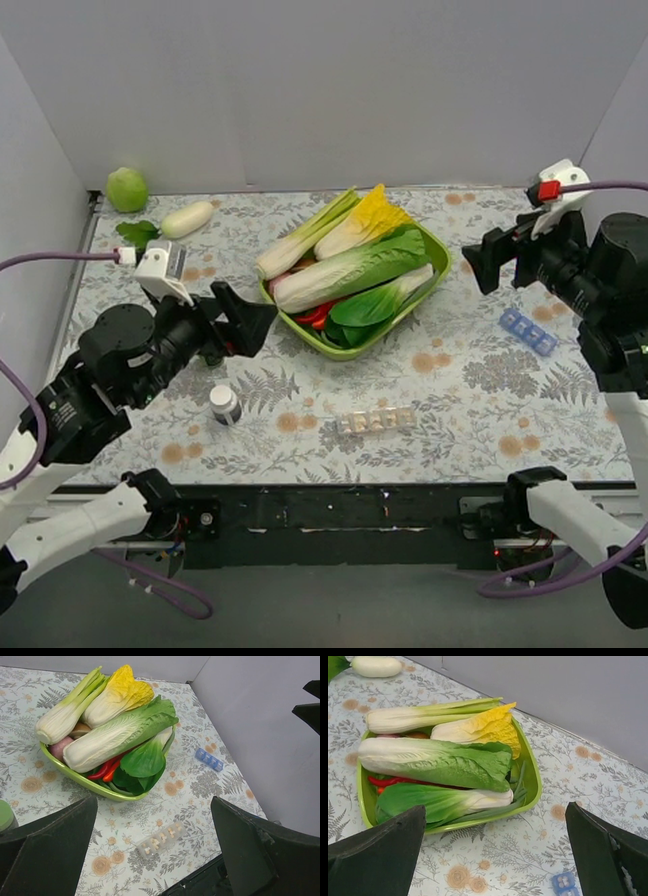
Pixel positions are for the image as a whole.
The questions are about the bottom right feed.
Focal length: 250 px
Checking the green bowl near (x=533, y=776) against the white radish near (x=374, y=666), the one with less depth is the green bowl.
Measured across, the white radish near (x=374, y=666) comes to 2.2 inches.
